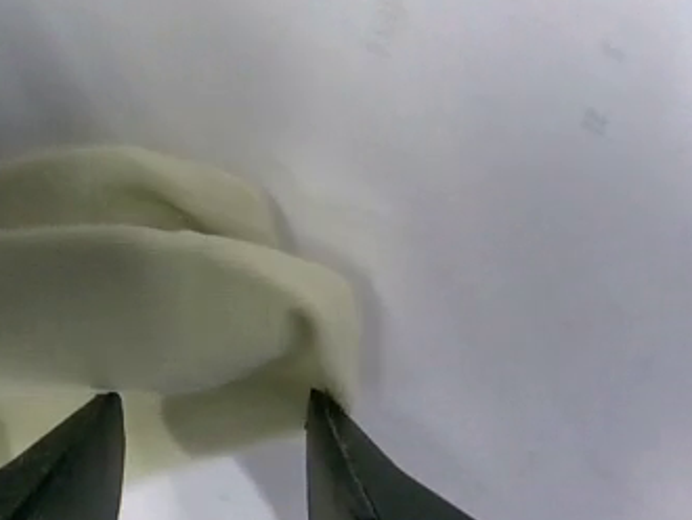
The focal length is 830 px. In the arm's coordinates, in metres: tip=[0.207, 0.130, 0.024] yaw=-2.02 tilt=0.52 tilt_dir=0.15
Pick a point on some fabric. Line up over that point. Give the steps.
Fabric: at (7, 294)
Where the gripper would land: (221, 401)
Offset right in the picture ≈ -0.038 m
Offset up in the picture ≈ 0.021 m
Picture right, in the arm's axes = (cos(yaw), sin(yaw)) = (cos(-2.02), sin(-2.02)) = (-0.434, -0.901)
Picture up, in the arm's axes = (-sin(yaw), cos(yaw)) = (0.901, -0.434)
Move = offset right · picture right + offset up · picture up = -0.038 · (-0.434, -0.901) + 0.021 · (0.901, -0.434) = (0.035, 0.025) m
New position = tip + move = (0.207, 0.130) + (0.035, 0.025) = (0.242, 0.155) m
Distance to move = √(0.035² + 0.025²) = 0.043 m
Lined up to begin with (within 0.02 m)? 0.043 ≥ 0.02, so no
